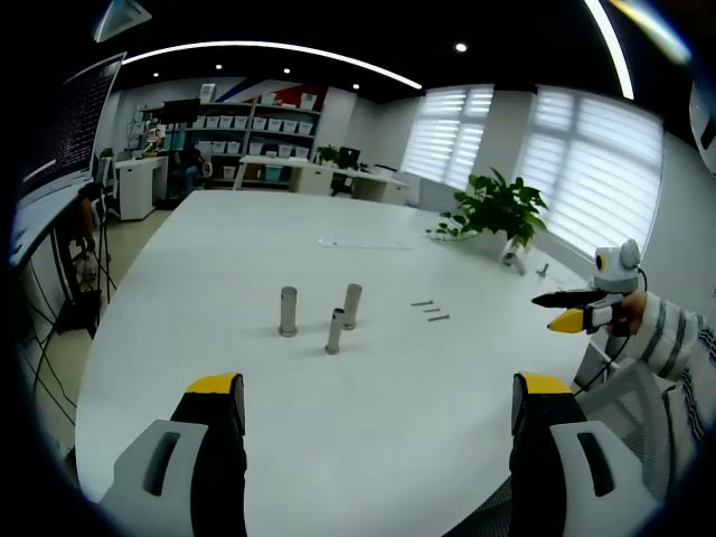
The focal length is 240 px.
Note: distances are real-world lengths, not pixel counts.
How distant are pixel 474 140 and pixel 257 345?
3284 millimetres

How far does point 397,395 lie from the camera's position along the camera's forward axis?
0.866 ft

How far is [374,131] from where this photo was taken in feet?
14.565

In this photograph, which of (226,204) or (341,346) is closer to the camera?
(341,346)

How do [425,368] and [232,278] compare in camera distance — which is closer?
[425,368]

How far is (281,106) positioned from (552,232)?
196.89 inches

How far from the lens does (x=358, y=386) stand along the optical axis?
265 millimetres

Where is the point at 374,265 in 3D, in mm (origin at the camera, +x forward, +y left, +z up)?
(583, 1, 20)

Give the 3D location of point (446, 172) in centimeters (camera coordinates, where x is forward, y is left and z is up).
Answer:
(302.7, -101.7, 142.5)

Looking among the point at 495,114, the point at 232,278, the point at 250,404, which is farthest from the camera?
the point at 495,114

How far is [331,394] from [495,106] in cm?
333.2

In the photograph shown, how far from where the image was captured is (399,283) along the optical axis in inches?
20.78

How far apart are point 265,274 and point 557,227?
8.307 feet

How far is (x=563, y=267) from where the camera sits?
1.244 metres

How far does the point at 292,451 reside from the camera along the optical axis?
0.171 meters

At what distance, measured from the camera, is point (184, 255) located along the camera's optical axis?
411 millimetres

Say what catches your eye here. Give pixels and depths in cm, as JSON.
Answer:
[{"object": "pins", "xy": [336, 330], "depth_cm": 29.7}]

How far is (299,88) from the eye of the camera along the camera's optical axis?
3.779m
